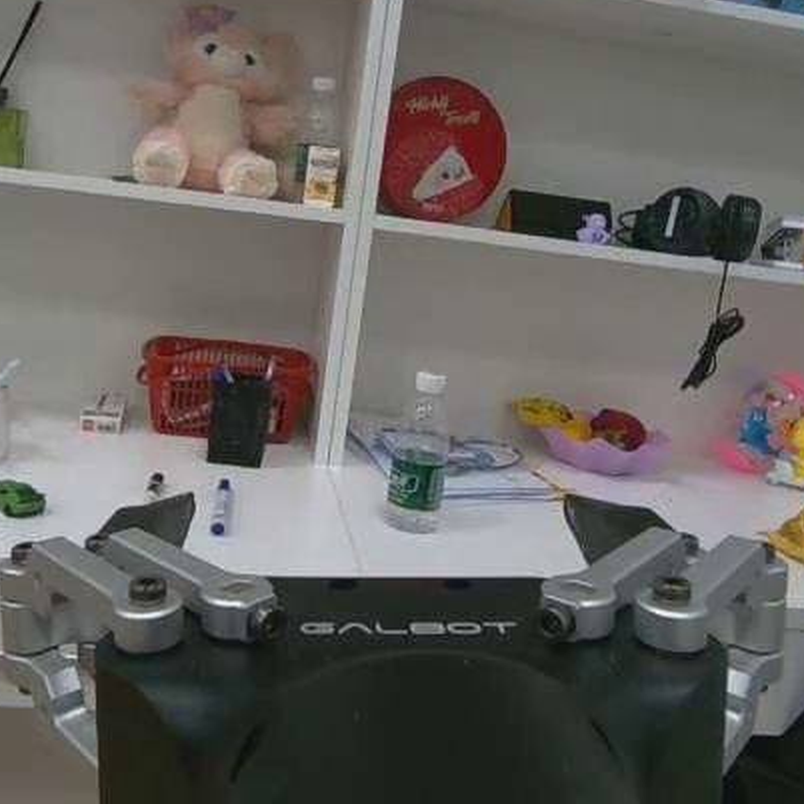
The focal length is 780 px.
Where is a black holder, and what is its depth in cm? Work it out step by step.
Position in the image: (243, 417)
Opposite edges: (211, 414), (271, 420)
Size in pixels = √((271 - 211)² + (420 - 414)²) = 60 px
Physical size ≈ 7.7 cm
Distance = focal length × physical size / size in pixels = 780 × 7.7 / 60 = 100.1 cm
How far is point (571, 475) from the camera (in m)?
1.170
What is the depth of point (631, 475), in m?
1.206
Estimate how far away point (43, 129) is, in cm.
118.5
